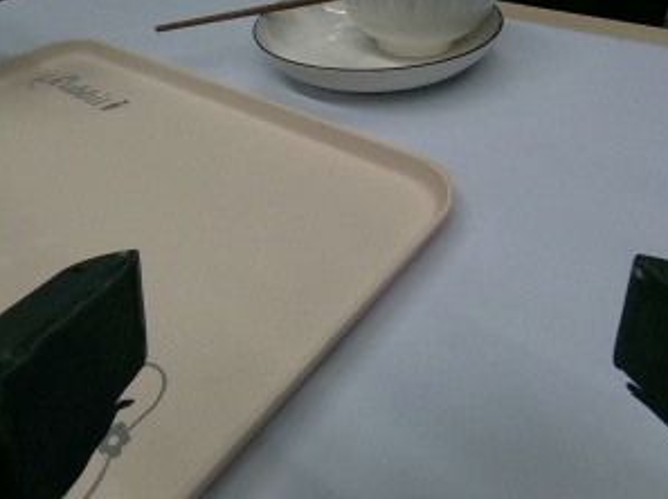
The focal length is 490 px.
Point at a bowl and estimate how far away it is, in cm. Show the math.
Location: (421, 1)
Endpoints: (347, 8), (489, 8)
Size in the image = 489 - 347 = 142 px
Physical size ≈ 9.4 cm
Depth = focal length × physical size / size in the image = 490 × 9.4 / 142 = 32.4 cm
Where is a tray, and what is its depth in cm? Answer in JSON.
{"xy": [133, 171], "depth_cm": 28.4}
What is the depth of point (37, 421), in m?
0.06
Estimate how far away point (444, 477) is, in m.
0.15
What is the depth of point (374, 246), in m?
0.23
